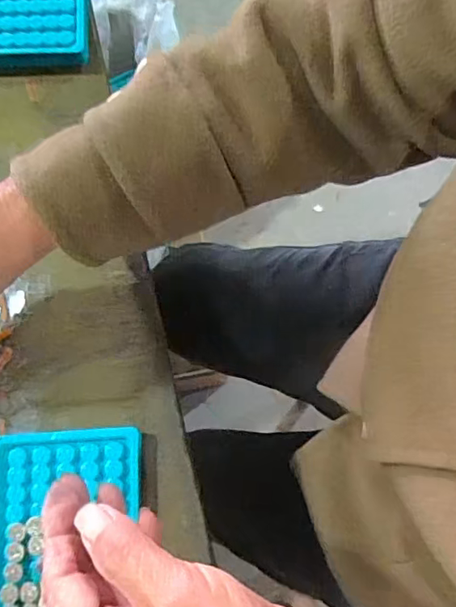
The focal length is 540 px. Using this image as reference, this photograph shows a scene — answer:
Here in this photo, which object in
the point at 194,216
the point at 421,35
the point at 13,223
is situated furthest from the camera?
the point at 194,216

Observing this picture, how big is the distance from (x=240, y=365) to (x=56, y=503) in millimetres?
273

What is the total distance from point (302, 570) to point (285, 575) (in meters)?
0.019

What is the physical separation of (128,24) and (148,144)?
2.576ft

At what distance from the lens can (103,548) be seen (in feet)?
0.715

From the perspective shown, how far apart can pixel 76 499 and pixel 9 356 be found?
6.30 inches

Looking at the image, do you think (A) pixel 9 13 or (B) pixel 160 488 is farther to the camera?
(A) pixel 9 13

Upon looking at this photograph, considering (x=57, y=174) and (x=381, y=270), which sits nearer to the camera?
(x=57, y=174)

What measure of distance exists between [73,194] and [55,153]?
22 mm

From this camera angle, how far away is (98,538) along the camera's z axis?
222mm

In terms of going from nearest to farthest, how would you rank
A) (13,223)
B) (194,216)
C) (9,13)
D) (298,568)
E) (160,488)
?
(13,223), (194,216), (160,488), (9,13), (298,568)

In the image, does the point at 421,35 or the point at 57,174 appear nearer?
the point at 421,35

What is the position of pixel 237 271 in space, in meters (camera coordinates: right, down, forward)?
(0.008, -0.027, 0.470)

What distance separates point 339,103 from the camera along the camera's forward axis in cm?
27.9

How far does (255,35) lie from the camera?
27.7 centimetres

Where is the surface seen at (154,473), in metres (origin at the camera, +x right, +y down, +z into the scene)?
(-0.049, 0.114, 0.355)

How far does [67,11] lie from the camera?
43.7cm

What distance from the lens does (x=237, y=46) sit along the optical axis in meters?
0.283

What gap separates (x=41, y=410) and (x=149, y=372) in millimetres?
77

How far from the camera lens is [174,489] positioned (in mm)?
351

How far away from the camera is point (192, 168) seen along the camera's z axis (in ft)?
0.931

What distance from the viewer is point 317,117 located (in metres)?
0.285

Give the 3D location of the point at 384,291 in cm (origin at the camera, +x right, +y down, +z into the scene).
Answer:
(8.7, -0.6, 29.6)
